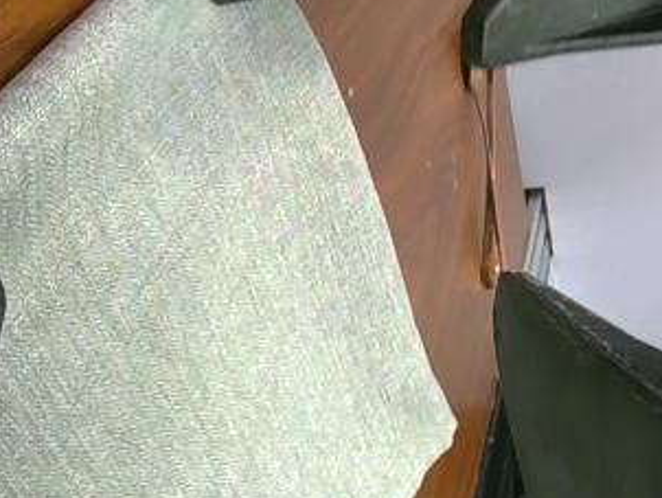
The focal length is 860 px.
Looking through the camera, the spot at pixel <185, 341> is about 22.5 cm away.
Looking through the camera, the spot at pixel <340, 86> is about 34.2 cm away.
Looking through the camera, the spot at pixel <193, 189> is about 23.1 cm away.
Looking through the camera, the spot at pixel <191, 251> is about 22.9 cm away.
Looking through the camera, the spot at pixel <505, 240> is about 66.1 cm away.
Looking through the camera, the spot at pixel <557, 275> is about 87.4 cm away.
